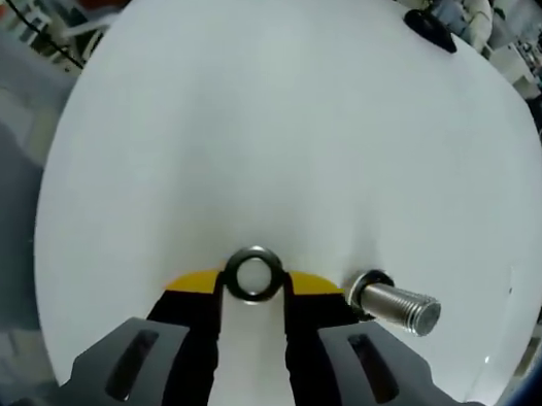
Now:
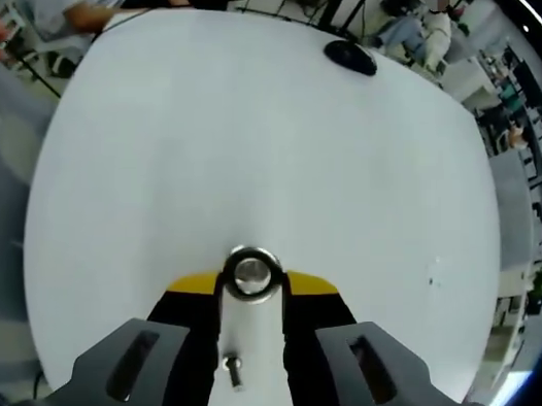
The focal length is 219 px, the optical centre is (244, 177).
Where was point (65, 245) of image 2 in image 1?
[75, 270]
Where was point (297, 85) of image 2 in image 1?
[386, 50]
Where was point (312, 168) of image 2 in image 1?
[426, 156]
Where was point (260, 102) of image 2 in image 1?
[352, 65]
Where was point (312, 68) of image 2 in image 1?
[395, 34]
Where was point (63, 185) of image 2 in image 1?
[72, 183]
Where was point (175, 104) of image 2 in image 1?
[237, 62]
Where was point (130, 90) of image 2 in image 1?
[168, 49]
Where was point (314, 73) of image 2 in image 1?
[399, 40]
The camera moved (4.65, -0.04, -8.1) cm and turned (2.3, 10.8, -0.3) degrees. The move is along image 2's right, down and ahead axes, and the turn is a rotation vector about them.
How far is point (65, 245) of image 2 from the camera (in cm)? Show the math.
Same point in image 1: (75, 270)
Lens distortion: too large to triangulate
Depth ~ 17.0 cm
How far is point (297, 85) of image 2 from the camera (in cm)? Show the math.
Same point in image 1: (386, 50)
Lens distortion: too large to triangulate
Depth ~ 28.6 cm
